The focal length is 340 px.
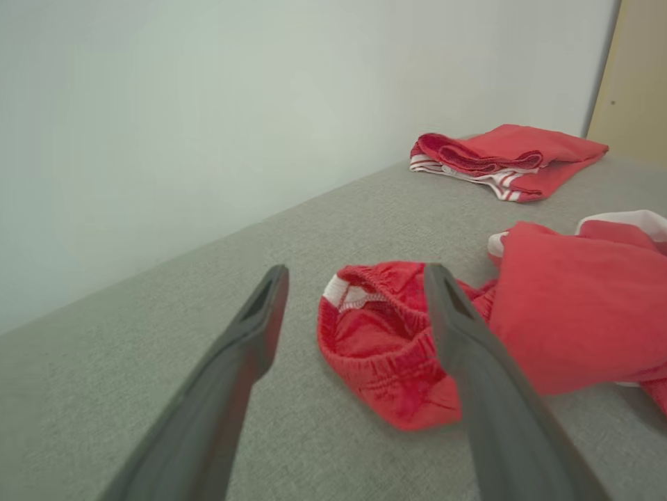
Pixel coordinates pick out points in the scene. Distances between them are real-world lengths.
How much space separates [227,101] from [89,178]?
19.8 centimetres

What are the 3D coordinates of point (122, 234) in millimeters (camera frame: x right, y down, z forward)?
(-280, -22, 458)

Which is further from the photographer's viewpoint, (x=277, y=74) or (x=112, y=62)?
(x=277, y=74)

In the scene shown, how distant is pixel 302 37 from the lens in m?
0.497

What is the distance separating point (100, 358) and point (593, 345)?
0.290 metres

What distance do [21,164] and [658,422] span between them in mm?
587

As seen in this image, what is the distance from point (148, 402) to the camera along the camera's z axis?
0.193 meters

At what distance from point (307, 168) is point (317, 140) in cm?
4.8

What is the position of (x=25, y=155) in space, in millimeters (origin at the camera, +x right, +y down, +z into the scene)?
(-336, -104, 374)

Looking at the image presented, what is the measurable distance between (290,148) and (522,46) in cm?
64.6

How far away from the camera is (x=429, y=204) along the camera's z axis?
0.358m

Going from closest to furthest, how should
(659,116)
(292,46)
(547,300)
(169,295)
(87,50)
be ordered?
(547,300) → (169,295) → (87,50) → (292,46) → (659,116)

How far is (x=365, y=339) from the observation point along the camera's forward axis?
0.204m

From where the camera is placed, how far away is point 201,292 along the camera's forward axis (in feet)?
0.901

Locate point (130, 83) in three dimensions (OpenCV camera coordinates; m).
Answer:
(-0.237, -0.196, 0.405)

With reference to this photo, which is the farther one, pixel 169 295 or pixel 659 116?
pixel 659 116

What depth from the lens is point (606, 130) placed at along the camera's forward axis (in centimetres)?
108.3

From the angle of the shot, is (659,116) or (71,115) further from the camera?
(659,116)

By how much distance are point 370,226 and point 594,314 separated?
207mm

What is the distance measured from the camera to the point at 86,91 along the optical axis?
1.262ft

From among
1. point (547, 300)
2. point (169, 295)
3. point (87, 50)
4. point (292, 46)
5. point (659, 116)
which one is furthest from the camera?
point (659, 116)

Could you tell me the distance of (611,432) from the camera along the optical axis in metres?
0.156

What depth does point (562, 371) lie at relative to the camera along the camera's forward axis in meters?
0.146
